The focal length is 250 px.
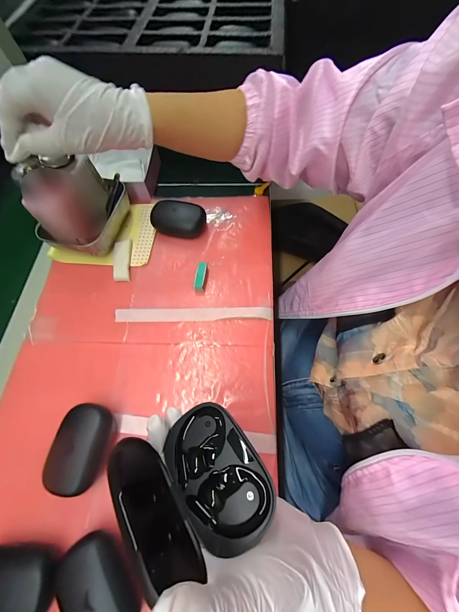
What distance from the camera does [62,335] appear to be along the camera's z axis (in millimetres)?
342

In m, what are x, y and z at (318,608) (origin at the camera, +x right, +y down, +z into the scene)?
(0.052, 0.177, 0.144)

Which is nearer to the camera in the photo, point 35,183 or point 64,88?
point 64,88

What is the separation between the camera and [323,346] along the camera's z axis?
0.30 m

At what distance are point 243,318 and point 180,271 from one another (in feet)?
0.40

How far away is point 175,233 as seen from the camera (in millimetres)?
391

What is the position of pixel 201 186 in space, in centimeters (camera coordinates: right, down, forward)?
(-5.3, -22.4, 46.2)

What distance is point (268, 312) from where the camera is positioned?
1.136 feet

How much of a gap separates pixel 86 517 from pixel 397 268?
0.38 m

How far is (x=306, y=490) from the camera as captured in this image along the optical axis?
35.2cm

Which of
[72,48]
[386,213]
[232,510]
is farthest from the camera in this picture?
[72,48]

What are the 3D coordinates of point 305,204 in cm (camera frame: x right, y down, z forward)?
(18.5, -24.5, 59.8)

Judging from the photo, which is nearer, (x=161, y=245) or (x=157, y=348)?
(x=157, y=348)

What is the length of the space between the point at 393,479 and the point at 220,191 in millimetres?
464

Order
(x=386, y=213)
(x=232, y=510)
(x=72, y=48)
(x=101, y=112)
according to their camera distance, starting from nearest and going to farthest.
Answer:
1. (x=232, y=510)
2. (x=386, y=213)
3. (x=101, y=112)
4. (x=72, y=48)

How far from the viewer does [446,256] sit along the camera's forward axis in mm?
173

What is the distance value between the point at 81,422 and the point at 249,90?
40.1 centimetres

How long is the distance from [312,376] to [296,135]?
10.83 inches

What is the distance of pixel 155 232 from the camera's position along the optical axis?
1.306 feet

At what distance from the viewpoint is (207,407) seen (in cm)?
18.9

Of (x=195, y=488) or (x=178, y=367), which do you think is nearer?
(x=195, y=488)

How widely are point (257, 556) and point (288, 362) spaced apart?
0.974 ft

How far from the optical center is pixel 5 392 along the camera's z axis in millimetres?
312
